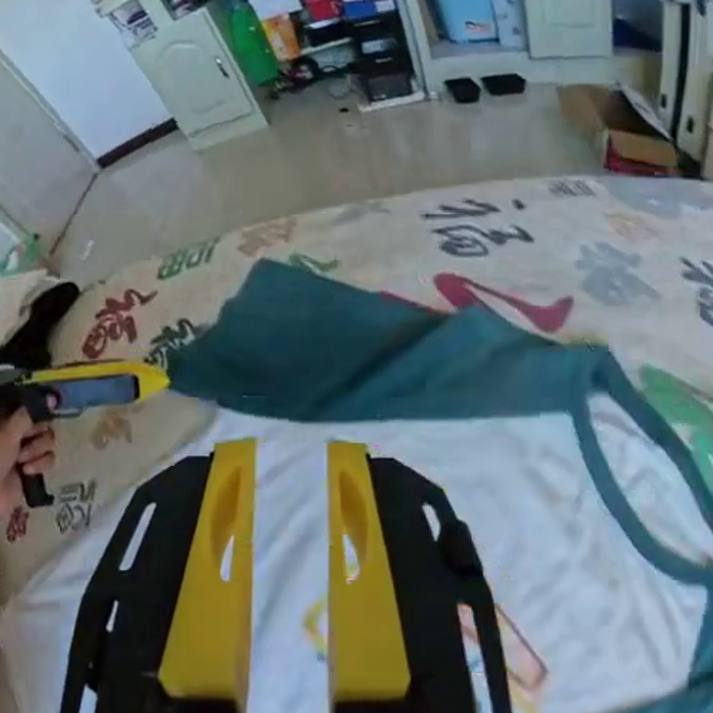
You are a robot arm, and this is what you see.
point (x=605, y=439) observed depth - 24.2 cm
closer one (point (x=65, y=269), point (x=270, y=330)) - Point (x=270, y=330)
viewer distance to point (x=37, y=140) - 161.3 cm
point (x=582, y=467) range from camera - 23.6 cm
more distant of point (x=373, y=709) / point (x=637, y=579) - Point (x=637, y=579)
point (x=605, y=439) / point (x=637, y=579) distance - 9.2 cm
